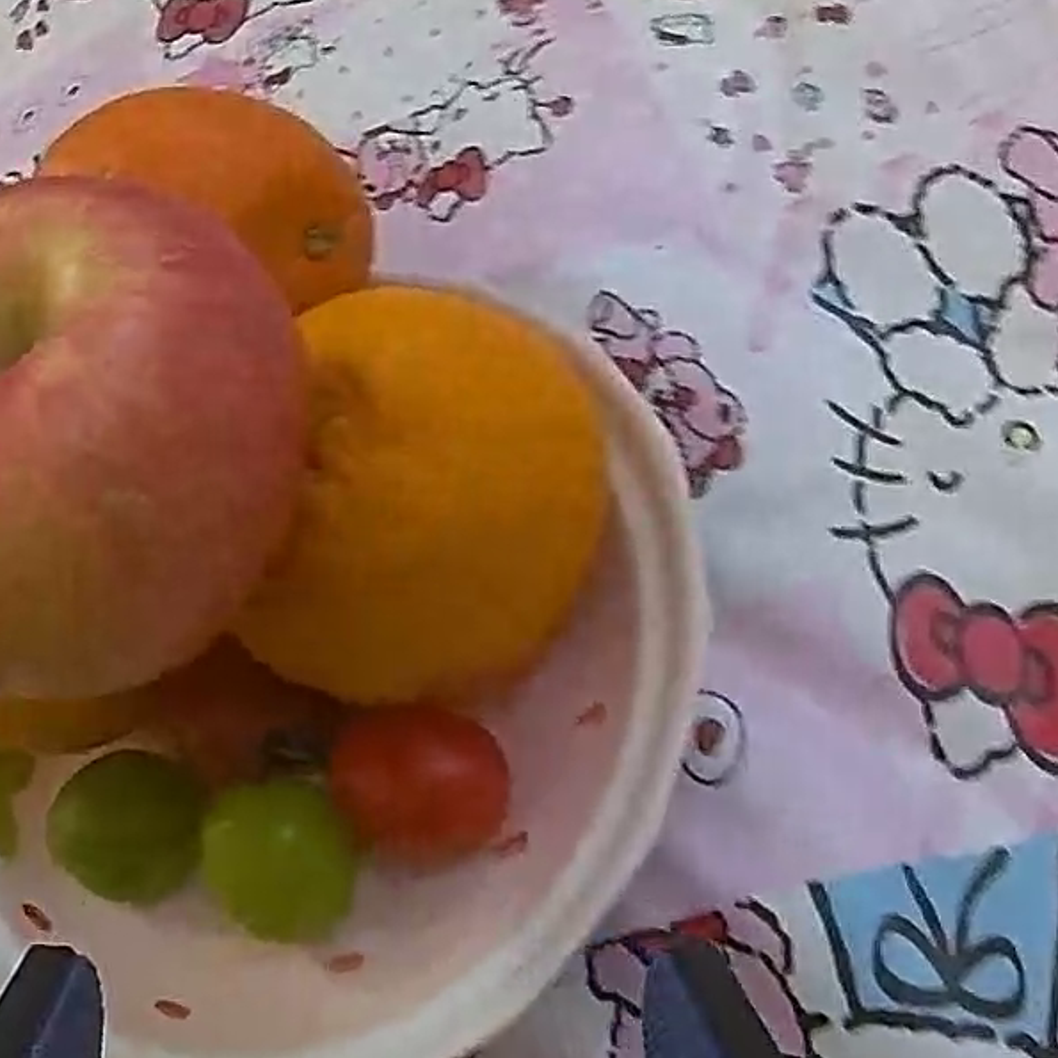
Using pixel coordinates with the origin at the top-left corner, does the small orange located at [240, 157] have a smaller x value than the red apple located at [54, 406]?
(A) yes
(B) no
(B)

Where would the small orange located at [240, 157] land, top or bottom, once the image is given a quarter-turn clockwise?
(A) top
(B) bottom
(A)

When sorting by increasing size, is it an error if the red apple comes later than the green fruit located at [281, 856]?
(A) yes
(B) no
(B)

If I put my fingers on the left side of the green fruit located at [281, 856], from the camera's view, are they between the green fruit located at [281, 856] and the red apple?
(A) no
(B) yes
(B)

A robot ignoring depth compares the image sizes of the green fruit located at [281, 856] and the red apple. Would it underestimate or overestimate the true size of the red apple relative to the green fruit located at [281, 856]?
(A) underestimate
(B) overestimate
(B)

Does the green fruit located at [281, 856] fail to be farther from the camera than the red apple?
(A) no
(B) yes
(A)

